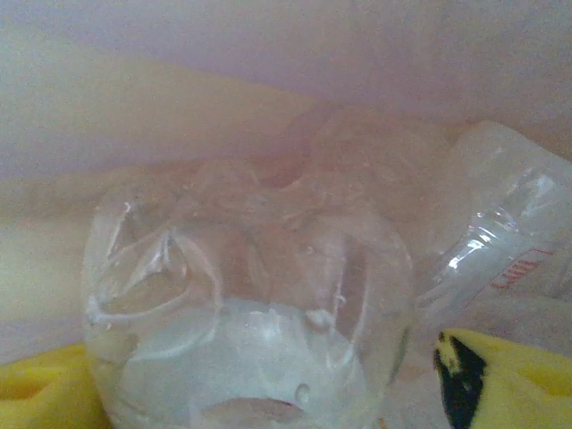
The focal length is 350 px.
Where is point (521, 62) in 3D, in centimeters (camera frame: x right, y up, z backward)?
(11.5, 7.3, -16.6)

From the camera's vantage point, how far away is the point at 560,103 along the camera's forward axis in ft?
0.536

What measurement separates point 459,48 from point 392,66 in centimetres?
3.3

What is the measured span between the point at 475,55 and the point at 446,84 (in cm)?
1.8

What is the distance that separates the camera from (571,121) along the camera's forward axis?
6.42 inches

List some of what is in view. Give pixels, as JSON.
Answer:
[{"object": "clear bottle", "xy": [249, 340]}]

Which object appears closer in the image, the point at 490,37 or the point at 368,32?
the point at 490,37

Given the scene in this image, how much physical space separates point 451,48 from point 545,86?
0.153ft

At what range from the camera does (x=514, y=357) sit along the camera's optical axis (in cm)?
7.2

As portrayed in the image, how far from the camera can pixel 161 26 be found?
220 millimetres

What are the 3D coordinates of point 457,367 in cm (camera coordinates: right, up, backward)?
(4.1, -3.5, -8.1)

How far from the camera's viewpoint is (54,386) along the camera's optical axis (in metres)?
0.064

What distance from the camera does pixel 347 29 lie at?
0.194m

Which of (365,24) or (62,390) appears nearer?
(62,390)

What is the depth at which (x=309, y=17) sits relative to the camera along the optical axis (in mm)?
200

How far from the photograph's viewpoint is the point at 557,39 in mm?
160

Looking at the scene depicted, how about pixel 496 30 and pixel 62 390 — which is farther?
pixel 496 30

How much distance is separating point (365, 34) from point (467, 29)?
51 millimetres
